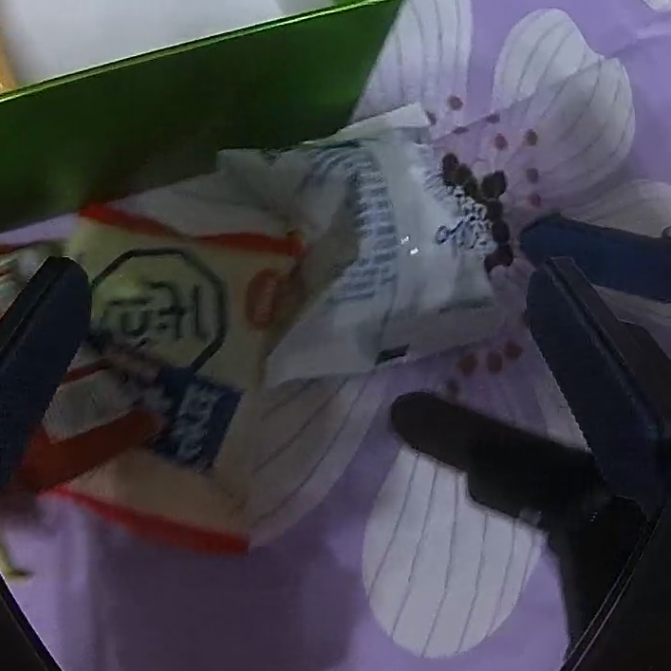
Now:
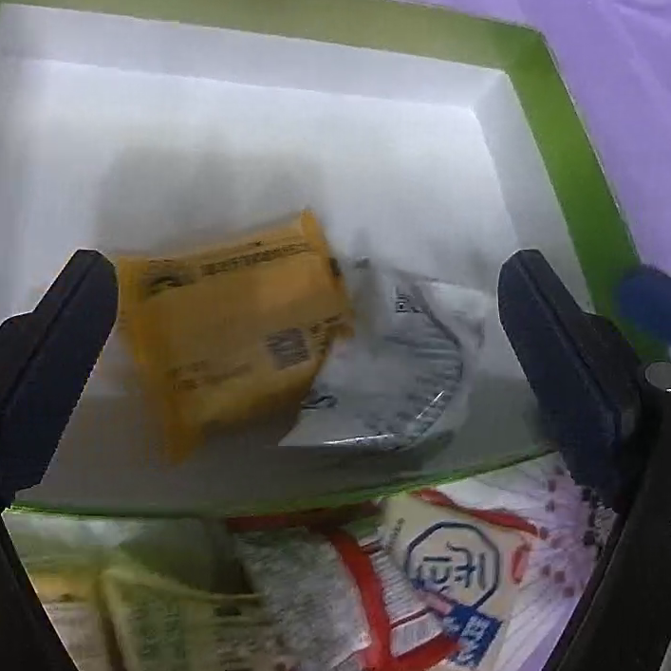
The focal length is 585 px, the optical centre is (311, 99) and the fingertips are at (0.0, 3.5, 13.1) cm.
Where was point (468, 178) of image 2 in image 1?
out of view
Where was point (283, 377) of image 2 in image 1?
out of view
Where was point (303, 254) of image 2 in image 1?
out of view
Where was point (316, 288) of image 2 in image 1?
out of view
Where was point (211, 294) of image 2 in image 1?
out of view
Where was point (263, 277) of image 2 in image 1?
out of view
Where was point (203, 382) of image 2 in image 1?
out of view
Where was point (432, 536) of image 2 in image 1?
[120, 270]
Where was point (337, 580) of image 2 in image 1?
out of view
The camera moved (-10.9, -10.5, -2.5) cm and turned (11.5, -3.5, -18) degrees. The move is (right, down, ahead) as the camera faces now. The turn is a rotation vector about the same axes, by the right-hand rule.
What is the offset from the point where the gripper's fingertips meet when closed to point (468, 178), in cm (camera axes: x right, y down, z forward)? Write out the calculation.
Match in image 1: out of view, so can't triangulate
Depth ≈ 30.7 cm
Right of the camera ≈ 8.5 cm
Down from the camera ≈ 4.3 cm
From the fingertips = (right, down, depth) - fingertips = (8.5, 4.3, 30.7) - (0.0, 3.5, 13.1) = (8.5, 0.8, 17.6) cm
Between the fingers? no
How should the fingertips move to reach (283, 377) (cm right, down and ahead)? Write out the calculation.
Match in image 1: out of view, so can't triangulate
Depth ≈ 18.1 cm
Right of the camera ≈ -0.9 cm
Down from the camera ≈ 9.3 cm
From the fingertips = (right, down, depth) - fingertips = (-0.9, 9.3, 18.1) - (0.0, 3.5, 13.1) = (-0.9, 5.8, 5.0) cm
Between the fingers? no
